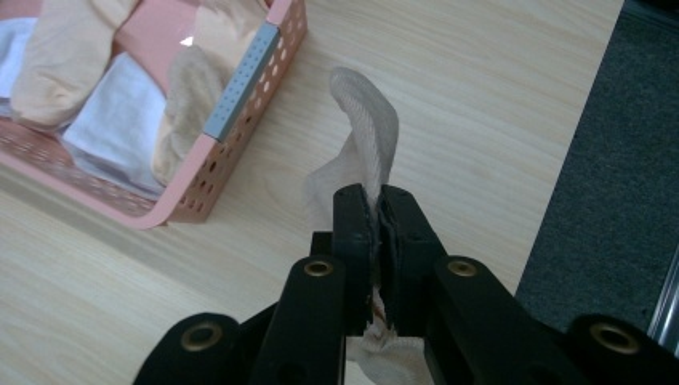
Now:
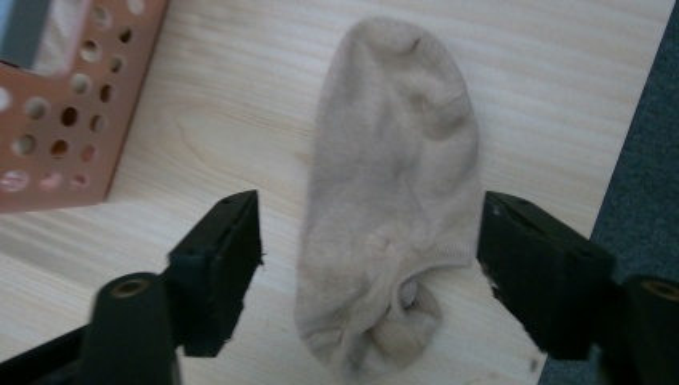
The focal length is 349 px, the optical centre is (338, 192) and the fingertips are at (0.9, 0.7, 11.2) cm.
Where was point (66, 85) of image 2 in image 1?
[219, 149]
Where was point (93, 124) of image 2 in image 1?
[218, 171]
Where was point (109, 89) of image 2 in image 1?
[231, 150]
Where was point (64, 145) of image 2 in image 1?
[204, 183]
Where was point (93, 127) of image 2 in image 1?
[218, 173]
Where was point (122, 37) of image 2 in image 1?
[246, 121]
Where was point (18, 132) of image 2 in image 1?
[196, 174]
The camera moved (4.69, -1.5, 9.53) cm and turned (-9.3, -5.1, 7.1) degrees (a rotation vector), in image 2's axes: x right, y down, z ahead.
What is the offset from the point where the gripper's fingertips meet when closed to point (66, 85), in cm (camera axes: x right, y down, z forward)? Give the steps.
In image 1: (219, 149)
Lens distortion: small
Corrected for the turn = (219, 149) rotated by (9.3, 5.1, -7.1) degrees = (242, 105)
Shift in x = 242 - 66 = 176 px
Pixels from centre = 242 - 338 = -96 px
Depth = (focal length * move right - pixels from centre * move ahead) / shift = (349 * 4.69 - (-96) * 9.53) / 176 = (1636.81 - (-914.88)) / 176 = 2551.69 / 176 = 14.5 cm
Right of the camera = (x - centre x) * depth / focal length = (66 - 338) * 14.5 / 349 = -11.3 cm
Down from the camera = (y - centre y) * depth / focal length = (85 - 192) * 14.5 / 349 = -4.4 cm
From the fingertips = (right, down, depth) - fingertips = (-11.3, -4.4, 14.5) - (0.9, 0.7, 11.2) = (-12.2, -5.1, 3.3) cm
Would the fingertips close on that exact spot? no
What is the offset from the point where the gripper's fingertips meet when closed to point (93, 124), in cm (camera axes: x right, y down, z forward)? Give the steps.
In image 1: (218, 171)
Lens distortion: small
Corrected for the turn = (218, 171) rotated by (9.3, 5.1, -7.1) degrees = (245, 128)
Shift in x = 245 - 93 = 152 px
Pixels from centre = 245 - 338 = -93 px
Depth = (focal length * move right - pixels from centre * move ahead) / shift = (349 * 4.69 - (-93) * 9.53) / 152 = (1636.81 - (-886.29)) / 152 = 2523.1 / 152 = 16.6 cm
Right of the camera: about -11.8 cm
Down from the camera: about -3.3 cm
From the fingertips = (right, down, depth) - fingertips = (-11.8, -3.3, 16.6) - (0.9, 0.7, 11.2) = (-12.7, -4.0, 5.4) cm
Would the fingertips close on that exact spot? no
